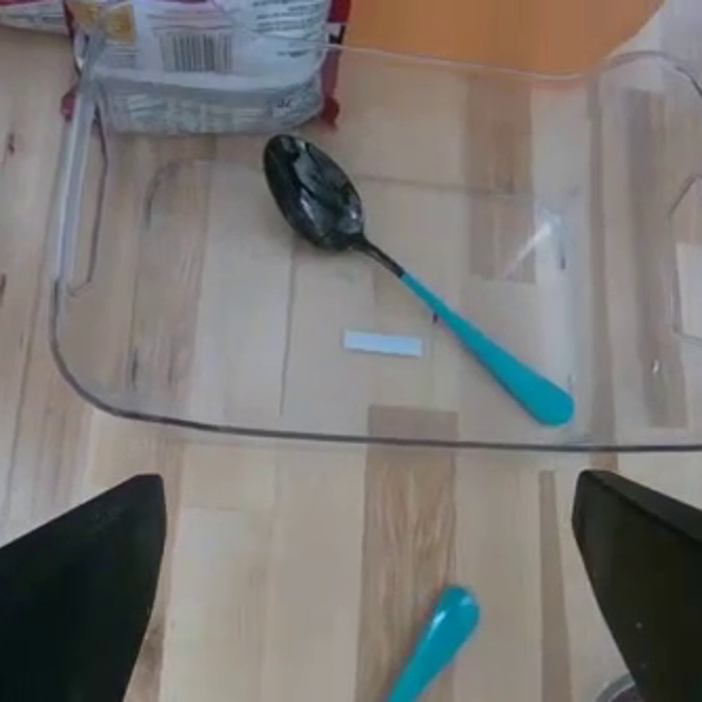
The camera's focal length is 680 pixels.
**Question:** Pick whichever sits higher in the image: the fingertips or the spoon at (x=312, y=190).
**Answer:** In the image, the spoon at (x=312, y=190) appears higher than the fingertips.

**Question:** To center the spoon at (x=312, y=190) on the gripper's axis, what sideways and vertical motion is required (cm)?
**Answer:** The in-plane displacement from the gripper axis to the spoon at (x=312, y=190) amounts to 1.5 cm to the left and 3.1 cm up.

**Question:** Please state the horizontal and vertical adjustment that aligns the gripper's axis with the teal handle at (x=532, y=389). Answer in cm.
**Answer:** The gripper should go 9.9 cm to the right and 6.7 cm down.

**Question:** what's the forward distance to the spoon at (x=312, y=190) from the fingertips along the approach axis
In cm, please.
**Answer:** Close to 25.1 cm.

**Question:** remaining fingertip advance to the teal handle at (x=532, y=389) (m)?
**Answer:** I'd say 0.234 m.

